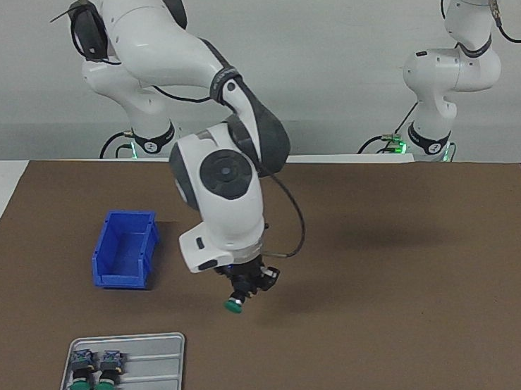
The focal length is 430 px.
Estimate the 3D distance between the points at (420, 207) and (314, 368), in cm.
52.9
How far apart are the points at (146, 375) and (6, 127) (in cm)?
154.5
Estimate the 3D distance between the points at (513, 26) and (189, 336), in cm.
157.1
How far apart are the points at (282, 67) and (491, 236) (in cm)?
104.3
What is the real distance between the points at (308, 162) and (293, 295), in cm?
43.7
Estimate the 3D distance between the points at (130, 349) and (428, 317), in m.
0.65
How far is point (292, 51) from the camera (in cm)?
162.9
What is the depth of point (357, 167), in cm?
124.5
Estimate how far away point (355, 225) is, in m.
1.11
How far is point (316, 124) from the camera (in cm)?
192.0
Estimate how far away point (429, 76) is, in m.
1.11
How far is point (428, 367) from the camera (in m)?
0.90
